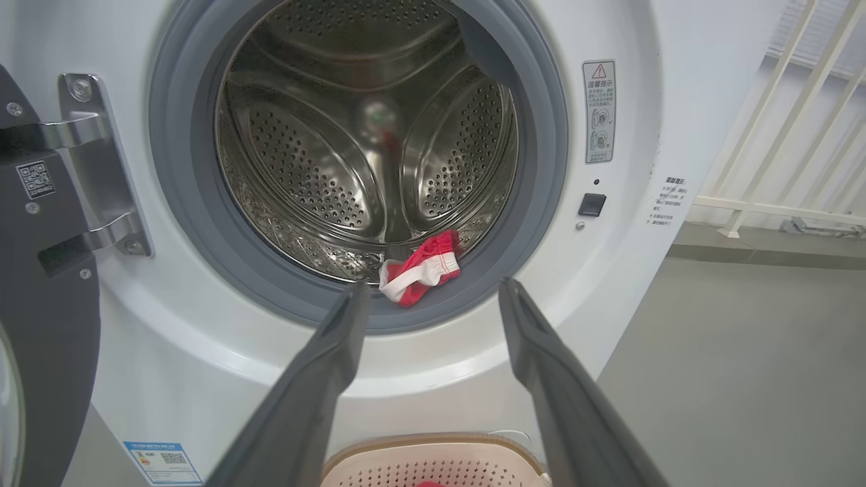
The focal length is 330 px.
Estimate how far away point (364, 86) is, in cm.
55.9
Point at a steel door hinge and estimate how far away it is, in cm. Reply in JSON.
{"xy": [102, 170], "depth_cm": 24.2}
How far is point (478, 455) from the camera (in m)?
0.470
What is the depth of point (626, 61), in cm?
26.3
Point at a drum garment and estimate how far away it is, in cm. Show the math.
Position in the image: (423, 274)
Edges: (381, 291), (455, 254)
Span in the image = sqrt((455 - 381)**2 + (291 - 254)**2) = 83 px
Real span ~ 9.8 cm
Distance = focal length * real span / span in the image = 330 * 9.8 / 83 = 39.0 cm
